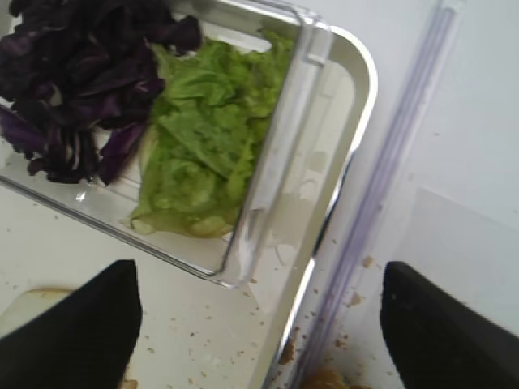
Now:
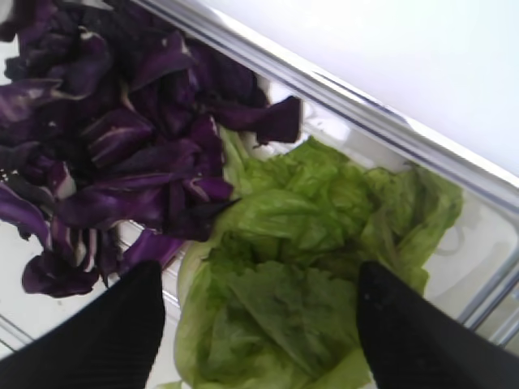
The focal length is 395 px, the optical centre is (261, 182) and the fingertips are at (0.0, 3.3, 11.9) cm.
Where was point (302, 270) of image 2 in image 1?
[209, 109]
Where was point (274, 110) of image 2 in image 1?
[182, 24]
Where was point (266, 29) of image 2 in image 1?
out of view
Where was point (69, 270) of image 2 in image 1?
[61, 168]
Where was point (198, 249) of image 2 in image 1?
[148, 133]
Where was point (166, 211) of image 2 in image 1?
[124, 110]
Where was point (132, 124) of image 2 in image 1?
[96, 54]
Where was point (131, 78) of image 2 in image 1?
[92, 19]
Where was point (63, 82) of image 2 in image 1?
[50, 23]
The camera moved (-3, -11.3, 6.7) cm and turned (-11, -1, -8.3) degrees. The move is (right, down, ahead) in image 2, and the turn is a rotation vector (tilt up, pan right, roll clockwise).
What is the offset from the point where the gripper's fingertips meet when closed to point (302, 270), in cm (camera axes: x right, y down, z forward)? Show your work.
Match in image 1: (209, 109)
Lens distortion: small
Corrected for the turn = (209, 109) rotated by (11, 1, 8.3) degrees = (231, 20)
Disparity in y = 20 - 270 = -250 px
Pixels from centre = 20 - 182 = -162 px
Depth = (focal length × move down - pixels from centre × move ahead) / disparity = (395 × (-11.3) - (-162) × 6.7) / (-250) = (-4463.5 - (-1085.4)) / (-250) = -3378.1 / (-250) = 13.5 cm
Right of the camera = (x - centre x) × depth / focal length = (302 - 261) × 13.5 / 395 = 1.4 cm
Down from the camera = (y - centre y) × depth / focal length = (270 - 182) × 13.5 / 395 = 3.0 cm
Offset = (right, down, depth) - fingertips = (1.4, 3.0, 13.5) - (0.0, 3.3, 11.9) = (1.4, -0.3, 1.6) cm
Between the fingers? no
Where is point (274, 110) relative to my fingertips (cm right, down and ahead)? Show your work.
Match in image 1: (182, 24)
Lens distortion: small
Corrected for the turn = (182, 24) rotated by (11, 1, 8.3) degrees = (213, -82)
Disparity in y = -82 - 110 = -192 px
Pixels from centre = -82 - 182 = -264 px
Depth = (focal length × move down - pixels from centre × move ahead) / disparity = (395 × (-11.3) - (-264) × 6.7) / (-192) = (-4463.5 - (-1768.8)) / (-192) = -2694.7 / (-192) = 14.0 cm
Right of the camera = (x - centre x) × depth / focal length = (274 - 261) × 14.0 / 395 = 0.5 cm
Down from the camera = (y - centre y) × depth / focal length = (110 - 182) × 14.0 / 395 = -2.6 cm
Offset = (right, down, depth) - fingertips = (0.5, -2.6, 14.0) - (0.0, 3.3, 11.9) = (0.5, -5.9, 2.1) cm
Between the fingers? no
